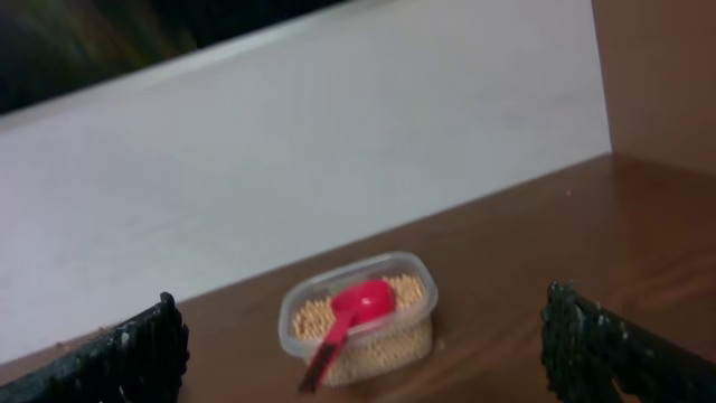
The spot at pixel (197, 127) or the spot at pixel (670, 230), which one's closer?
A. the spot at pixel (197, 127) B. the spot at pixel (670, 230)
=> B
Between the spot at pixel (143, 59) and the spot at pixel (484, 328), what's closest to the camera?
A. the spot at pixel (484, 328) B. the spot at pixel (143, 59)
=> A
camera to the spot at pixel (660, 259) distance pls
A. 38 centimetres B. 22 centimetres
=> A
